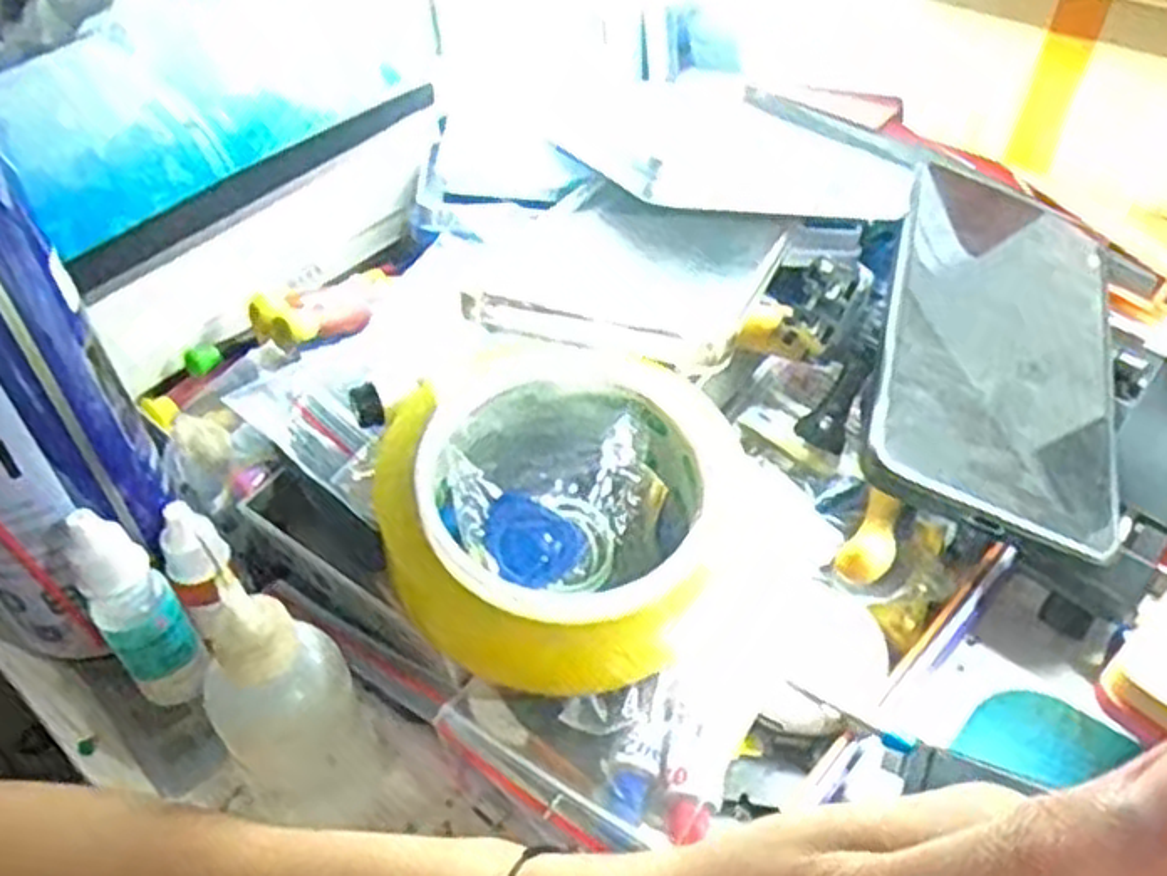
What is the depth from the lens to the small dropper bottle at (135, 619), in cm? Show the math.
Edge pixels: (74, 510), (196, 698)
Actual span across the view ≈ 6.8 cm
Apparent span = √((196 − 74)² + (698 − 510)²) = 224 px
Focal length ≈ 1060 px
Distance from the camera = focal length × actual span / apparent span = 1060 × 6.8 / 224 = 32.2 cm
